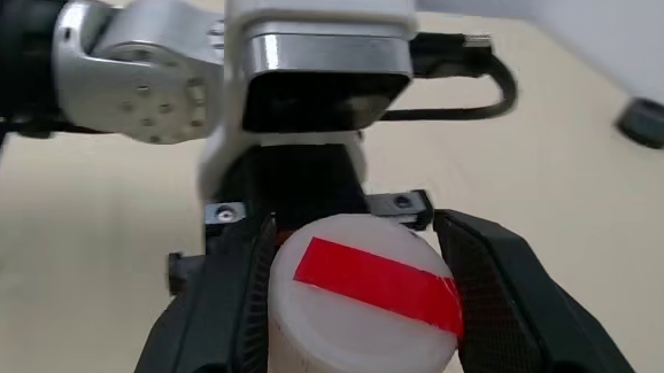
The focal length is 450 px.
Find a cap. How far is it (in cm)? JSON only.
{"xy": [364, 302], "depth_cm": 8.2}
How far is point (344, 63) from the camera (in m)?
0.104
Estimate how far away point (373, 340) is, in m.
0.079
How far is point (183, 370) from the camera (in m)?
0.059
